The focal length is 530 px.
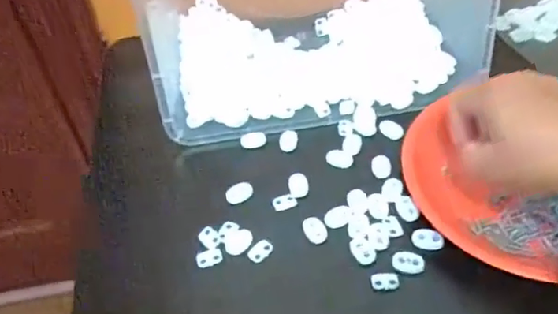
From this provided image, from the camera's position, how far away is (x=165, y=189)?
0.45 meters

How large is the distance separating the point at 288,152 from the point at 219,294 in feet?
0.47

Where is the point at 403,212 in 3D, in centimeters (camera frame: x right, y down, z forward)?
(9.7, 4.3, 41.6)

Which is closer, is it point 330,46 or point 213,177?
point 213,177

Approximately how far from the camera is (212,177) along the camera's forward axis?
45.8 cm

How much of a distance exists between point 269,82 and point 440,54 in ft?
0.56

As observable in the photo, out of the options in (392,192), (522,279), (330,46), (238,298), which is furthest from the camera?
(330,46)

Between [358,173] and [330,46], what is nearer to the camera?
[358,173]

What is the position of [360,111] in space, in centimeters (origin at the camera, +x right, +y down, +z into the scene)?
(7.5, -4.2, 48.8)

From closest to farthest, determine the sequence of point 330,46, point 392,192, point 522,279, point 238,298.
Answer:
point 522,279
point 238,298
point 392,192
point 330,46

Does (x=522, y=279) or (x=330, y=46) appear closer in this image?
(x=522, y=279)

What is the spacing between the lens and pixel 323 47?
0.56m

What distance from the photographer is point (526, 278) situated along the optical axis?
355mm

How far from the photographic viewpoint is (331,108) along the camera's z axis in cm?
49.4

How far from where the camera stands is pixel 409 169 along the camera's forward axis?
1.346 ft

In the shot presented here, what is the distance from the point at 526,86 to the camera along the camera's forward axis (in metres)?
0.37

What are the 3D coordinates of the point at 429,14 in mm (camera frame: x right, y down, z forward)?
(155, -146, 546)

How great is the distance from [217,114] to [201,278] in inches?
6.40

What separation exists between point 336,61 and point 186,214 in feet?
0.74

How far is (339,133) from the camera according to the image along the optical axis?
48.2 centimetres

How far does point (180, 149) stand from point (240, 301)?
0.15m

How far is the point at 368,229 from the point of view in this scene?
0.41 metres

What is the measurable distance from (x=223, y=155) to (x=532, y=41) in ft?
1.12
